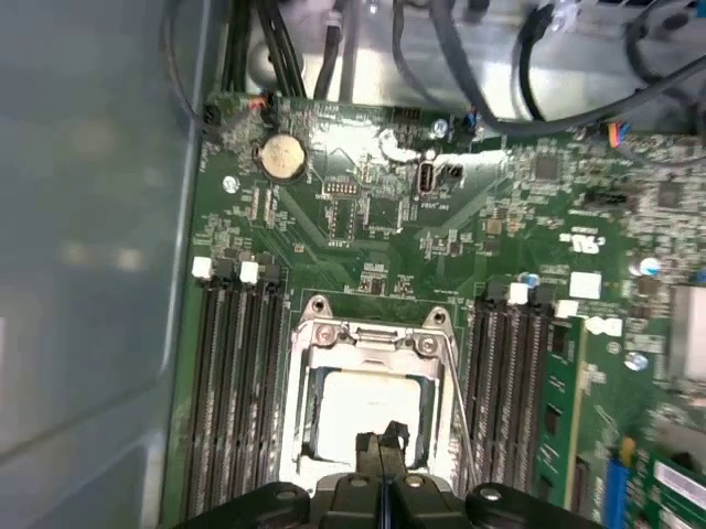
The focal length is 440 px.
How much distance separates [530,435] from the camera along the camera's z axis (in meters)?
0.198

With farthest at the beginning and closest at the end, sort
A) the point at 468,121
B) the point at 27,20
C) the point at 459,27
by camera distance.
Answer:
1. the point at 459,27
2. the point at 468,121
3. the point at 27,20

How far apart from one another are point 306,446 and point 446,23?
17.8cm

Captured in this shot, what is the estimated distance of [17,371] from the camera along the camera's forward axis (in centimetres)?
10.8

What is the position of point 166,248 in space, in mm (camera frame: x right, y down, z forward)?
(-79, -9, 187)

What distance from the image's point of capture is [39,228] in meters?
0.112

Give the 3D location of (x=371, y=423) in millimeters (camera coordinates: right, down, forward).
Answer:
(9, 68, 193)

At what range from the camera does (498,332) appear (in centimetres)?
19.9

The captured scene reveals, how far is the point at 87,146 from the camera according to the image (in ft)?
0.423

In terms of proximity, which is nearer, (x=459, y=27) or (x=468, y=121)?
(x=468, y=121)

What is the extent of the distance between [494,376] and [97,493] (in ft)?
0.543

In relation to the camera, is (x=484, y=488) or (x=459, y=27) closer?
(x=484, y=488)

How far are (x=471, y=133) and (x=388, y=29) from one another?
76 millimetres

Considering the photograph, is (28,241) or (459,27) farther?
(459,27)

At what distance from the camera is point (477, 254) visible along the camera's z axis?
20.4 centimetres

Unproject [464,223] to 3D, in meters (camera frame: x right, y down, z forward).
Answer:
(0.053, -0.022, 0.204)

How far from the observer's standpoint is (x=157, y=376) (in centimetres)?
18.9

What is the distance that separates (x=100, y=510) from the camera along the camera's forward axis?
6.25 inches

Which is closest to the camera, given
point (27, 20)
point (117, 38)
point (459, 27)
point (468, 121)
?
point (27, 20)

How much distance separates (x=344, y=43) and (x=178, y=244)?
0.426 feet

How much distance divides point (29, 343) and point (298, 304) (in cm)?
10.9

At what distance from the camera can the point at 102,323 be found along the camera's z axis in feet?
0.473

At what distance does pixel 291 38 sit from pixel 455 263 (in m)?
0.142
